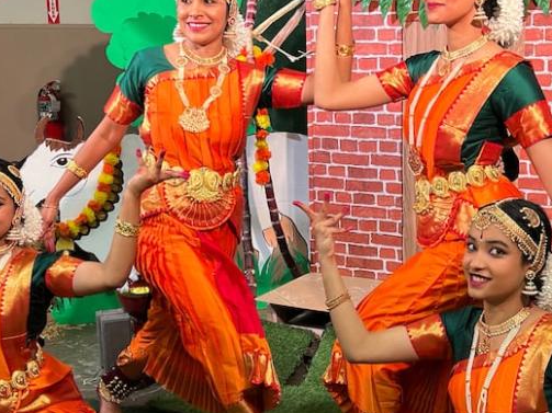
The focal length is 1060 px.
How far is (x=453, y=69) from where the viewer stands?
312cm

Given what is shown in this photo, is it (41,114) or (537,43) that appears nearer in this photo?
(537,43)

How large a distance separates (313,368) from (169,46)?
150cm

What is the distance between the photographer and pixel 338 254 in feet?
18.2

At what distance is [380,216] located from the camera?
5393 mm

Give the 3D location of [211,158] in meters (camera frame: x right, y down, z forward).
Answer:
(-0.21, -0.16, 3.51)

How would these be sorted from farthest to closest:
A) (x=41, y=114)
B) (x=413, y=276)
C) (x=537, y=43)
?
(x=41, y=114) → (x=537, y=43) → (x=413, y=276)

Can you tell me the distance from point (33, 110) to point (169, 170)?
5259 millimetres

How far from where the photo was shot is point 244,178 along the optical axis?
5.86m

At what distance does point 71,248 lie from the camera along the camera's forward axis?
542 cm

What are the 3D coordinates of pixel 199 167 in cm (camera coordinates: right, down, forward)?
(-25, -13, 351)

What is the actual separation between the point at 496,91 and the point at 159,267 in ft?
4.10

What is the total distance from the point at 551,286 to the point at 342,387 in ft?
3.31

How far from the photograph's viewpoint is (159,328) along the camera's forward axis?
3.81 meters

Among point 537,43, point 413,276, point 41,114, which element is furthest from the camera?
point 41,114

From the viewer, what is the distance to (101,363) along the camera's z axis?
455 cm

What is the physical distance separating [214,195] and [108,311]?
1.20 meters

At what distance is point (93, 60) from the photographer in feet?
26.0

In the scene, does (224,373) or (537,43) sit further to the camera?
(537,43)

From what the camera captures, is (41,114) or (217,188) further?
(41,114)

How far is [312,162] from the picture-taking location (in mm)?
5531

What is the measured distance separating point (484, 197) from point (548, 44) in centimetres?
204

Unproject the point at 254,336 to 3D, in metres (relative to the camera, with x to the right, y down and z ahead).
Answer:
(-0.07, 0.43, 3.51)
